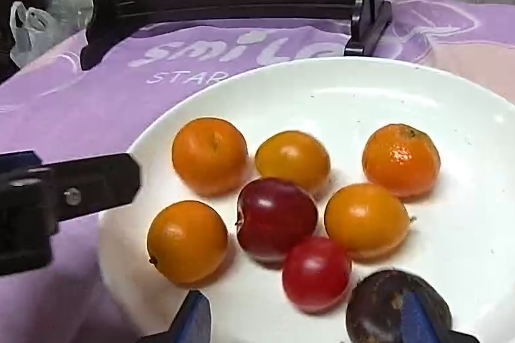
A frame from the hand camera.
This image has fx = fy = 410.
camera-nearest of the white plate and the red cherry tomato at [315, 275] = red cherry tomato
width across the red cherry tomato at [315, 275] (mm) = 29
